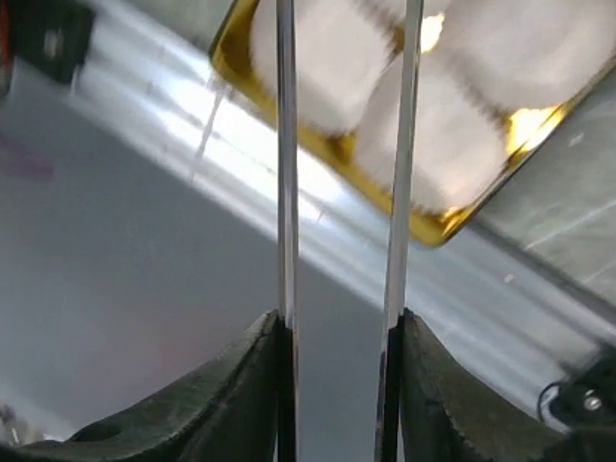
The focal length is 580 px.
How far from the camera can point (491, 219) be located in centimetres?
35.7

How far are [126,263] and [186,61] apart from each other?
0.618 ft

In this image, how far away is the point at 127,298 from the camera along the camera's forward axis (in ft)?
1.711

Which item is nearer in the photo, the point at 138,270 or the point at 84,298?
the point at 138,270

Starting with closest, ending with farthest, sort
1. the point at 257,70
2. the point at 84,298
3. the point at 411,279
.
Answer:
the point at 257,70, the point at 411,279, the point at 84,298

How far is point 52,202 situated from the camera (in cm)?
51.0

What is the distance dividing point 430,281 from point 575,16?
187mm

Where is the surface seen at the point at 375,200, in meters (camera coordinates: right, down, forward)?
(0.041, -0.018, 0.343)

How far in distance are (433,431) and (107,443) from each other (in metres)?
0.039

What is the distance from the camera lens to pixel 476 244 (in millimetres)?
369

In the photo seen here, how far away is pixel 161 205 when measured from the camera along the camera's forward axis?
461mm

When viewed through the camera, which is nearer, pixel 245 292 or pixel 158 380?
pixel 245 292

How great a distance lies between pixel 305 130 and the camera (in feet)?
1.158

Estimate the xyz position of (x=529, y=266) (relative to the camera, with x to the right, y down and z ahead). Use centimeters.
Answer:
(14.2, 2.3, 36.0)

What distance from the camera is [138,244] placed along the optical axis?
0.488 metres

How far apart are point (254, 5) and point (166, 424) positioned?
299mm

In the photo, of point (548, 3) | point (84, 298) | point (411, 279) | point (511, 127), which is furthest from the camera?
point (84, 298)

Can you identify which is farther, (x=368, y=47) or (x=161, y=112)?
(x=161, y=112)

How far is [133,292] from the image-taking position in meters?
0.516

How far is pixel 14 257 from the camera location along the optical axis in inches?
22.23

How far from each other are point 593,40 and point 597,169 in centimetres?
7.4

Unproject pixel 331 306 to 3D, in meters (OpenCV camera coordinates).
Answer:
(0.018, 0.057, 0.436)

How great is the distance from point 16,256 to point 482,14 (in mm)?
465
